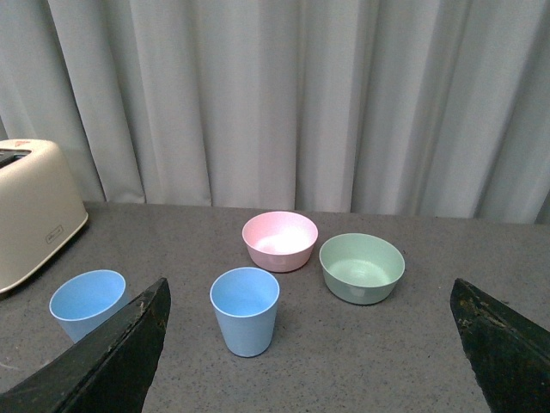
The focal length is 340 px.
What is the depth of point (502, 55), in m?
0.534
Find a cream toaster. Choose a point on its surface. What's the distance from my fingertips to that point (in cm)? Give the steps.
Where the fingertips would meet: pixel (302, 287), depth: about 10.0 cm
Cream toaster: pixel (43, 212), depth: about 52.5 cm
Ahead = object depth - fingertip depth = 52.5 - 10.0 = 42.5 cm
Right of the fingertips: about -36.7 cm
Down from the fingertips: about -1.9 cm
Straight-line distance = sqrt(ahead^2 + right^2 + down^2) = sqrt(42.5^2 + (-36.7)^2 + (-1.9)^2) = 56.2 cm
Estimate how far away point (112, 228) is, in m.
0.632
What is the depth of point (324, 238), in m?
0.604
